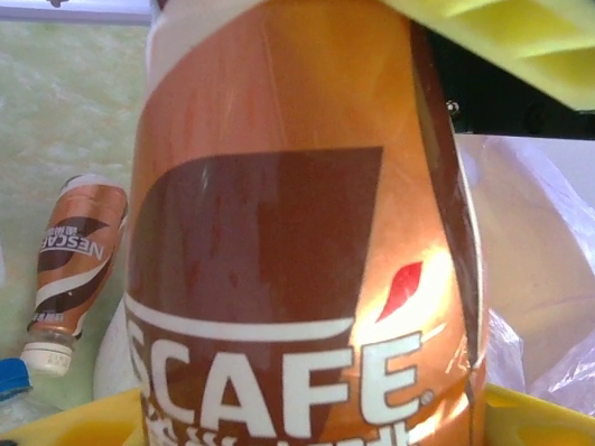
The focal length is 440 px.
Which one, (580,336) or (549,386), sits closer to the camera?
(549,386)

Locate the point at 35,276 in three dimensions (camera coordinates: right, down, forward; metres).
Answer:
(-0.221, 0.045, 0.379)

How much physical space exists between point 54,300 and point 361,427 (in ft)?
1.14

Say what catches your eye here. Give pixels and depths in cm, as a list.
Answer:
- pink liner [556,291]: 29.0 cm

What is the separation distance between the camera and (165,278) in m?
0.06

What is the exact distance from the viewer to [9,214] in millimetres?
397

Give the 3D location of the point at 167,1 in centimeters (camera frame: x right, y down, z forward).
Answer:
(-1.7, -2.8, 5.8)

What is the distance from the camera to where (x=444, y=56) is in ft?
0.35

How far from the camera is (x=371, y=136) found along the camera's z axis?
0.172 ft

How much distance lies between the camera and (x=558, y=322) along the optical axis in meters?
0.28

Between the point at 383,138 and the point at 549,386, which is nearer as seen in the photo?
the point at 383,138

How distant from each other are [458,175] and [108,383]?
0.32 m

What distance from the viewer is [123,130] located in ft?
1.73

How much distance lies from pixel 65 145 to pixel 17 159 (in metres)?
0.05

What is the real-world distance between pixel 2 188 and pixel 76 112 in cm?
13.5

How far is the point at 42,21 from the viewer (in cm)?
55.5

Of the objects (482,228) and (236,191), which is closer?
(236,191)

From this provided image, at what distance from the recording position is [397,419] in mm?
53
